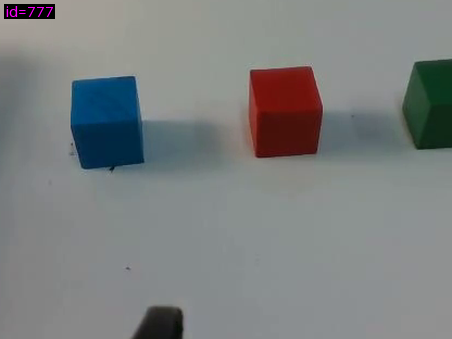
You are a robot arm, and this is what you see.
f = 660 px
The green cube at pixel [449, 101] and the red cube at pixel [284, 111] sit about 0.117 meters from each other.
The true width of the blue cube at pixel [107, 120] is 0.049 meters.
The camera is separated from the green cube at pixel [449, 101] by 0.473 meters.
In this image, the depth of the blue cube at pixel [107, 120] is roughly 0.474 meters.
